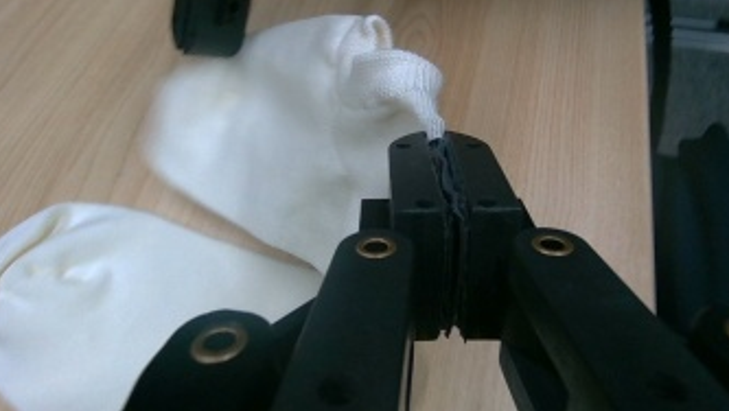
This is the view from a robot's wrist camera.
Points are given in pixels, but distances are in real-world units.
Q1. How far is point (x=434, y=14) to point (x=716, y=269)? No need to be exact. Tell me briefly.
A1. Approximately 8 inches.

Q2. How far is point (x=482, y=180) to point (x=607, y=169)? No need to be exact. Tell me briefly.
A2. Approximately 5 inches.

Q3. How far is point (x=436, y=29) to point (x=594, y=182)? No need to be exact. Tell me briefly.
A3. Approximately 5 inches.

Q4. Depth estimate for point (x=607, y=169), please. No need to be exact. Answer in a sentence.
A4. Its depth is about 8 inches.

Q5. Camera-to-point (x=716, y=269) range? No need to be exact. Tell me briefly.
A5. 9 inches from the camera.

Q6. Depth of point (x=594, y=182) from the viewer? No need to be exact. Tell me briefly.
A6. About 8 inches.

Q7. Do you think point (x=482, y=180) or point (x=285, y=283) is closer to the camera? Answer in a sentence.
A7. Point (x=482, y=180) is the nearer one.

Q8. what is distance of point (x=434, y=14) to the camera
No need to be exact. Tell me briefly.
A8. Maybe 10 inches.

